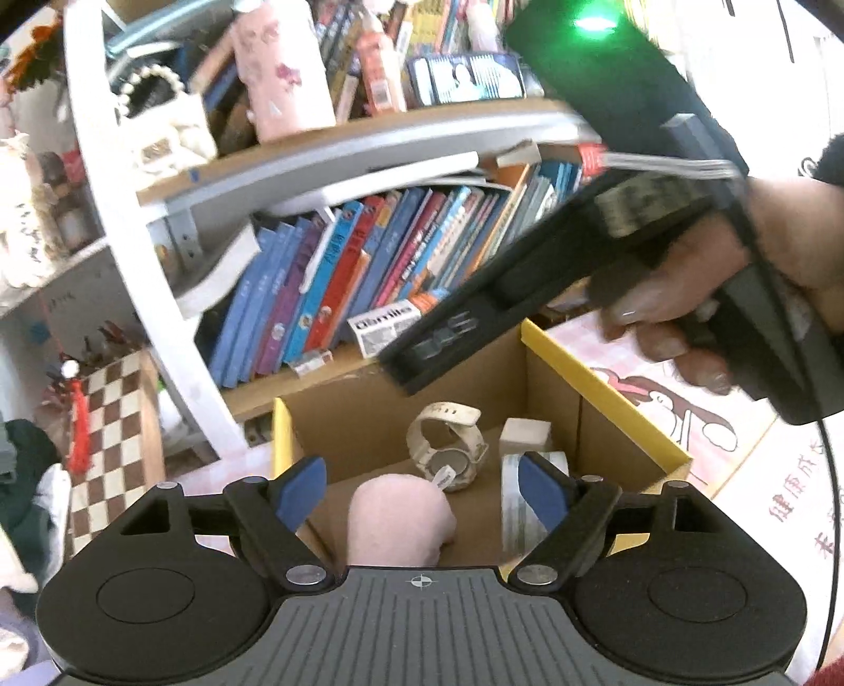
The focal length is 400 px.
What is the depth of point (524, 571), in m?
0.060
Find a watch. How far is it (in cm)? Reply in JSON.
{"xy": [464, 458], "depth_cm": 31.8}
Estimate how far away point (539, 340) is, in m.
0.328
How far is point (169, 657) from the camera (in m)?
0.034
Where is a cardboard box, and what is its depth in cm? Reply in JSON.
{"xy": [353, 418], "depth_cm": 35.1}
